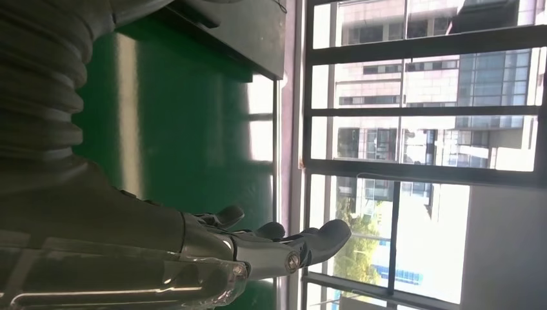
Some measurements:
Operator: how far apart the surface at 398,99 and the surface at 115,150
Robot: roughly 2.86 m
Operator: From the camera, how far is the surface at 398,99?
Robot: roughly 2.76 m
Operator: Estimate the extra distance from the camera to the surface at 384,142 compared with the surface at 151,42.
Robot: roughly 2.38 m
Operator: If I'm looking through this camera, how far away is the surface at 433,73?
Robot: roughly 2.63 m
Operator: Camera-to-surface at 115,150 range?
Robot: roughly 0.39 m
Operator: how far apart the surface at 433,73 and the surface at 351,216
Robot: roughly 1.65 m
Operator: How far away does the surface at 351,216 sit from the point where this was shot?
Robot: roughly 3.05 m
Operator: How far is the surface at 151,42 away from the surface at 406,214?
Robot: roughly 2.89 m
